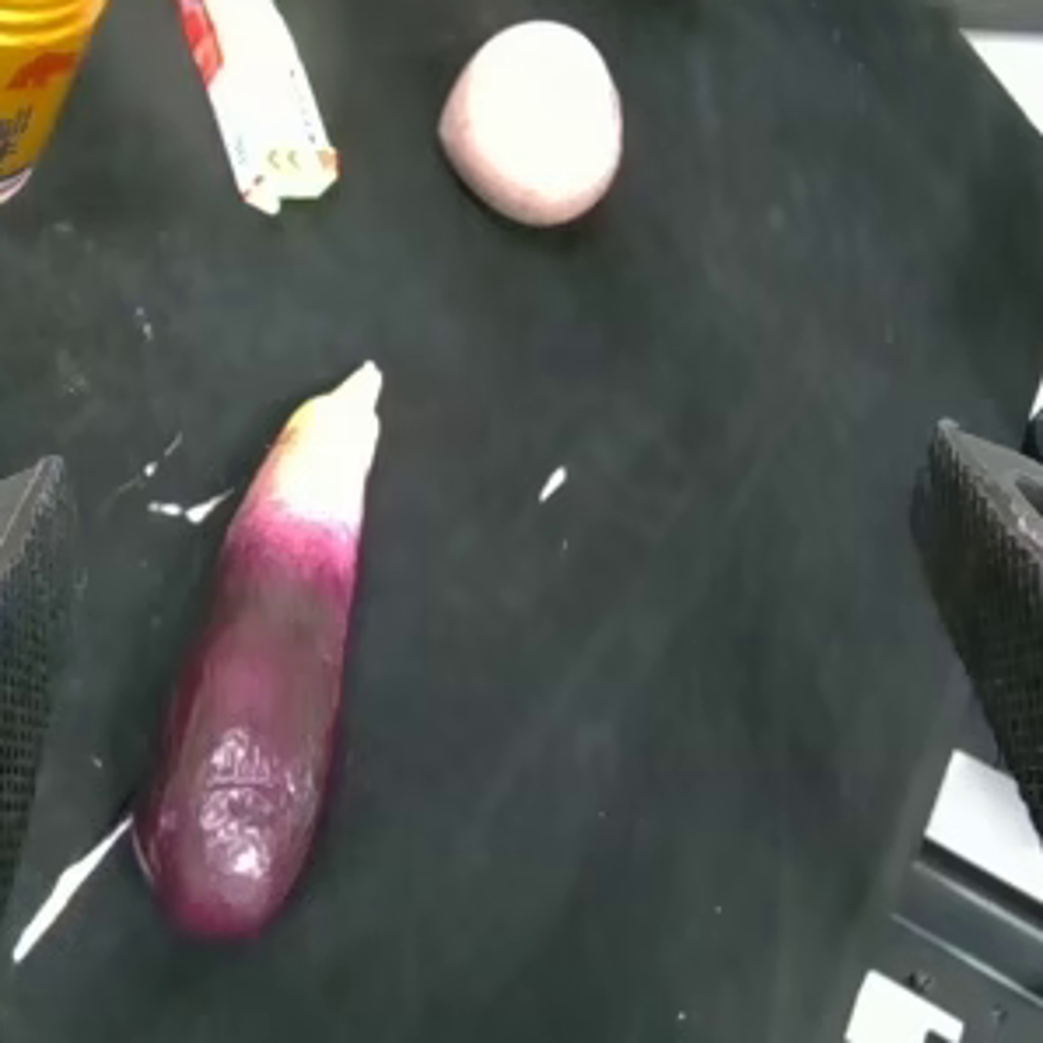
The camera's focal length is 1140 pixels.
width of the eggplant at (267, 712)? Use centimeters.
The eggplant at (267, 712): about 3.4 cm.
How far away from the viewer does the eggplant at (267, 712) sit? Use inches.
It's 10.2 in away.
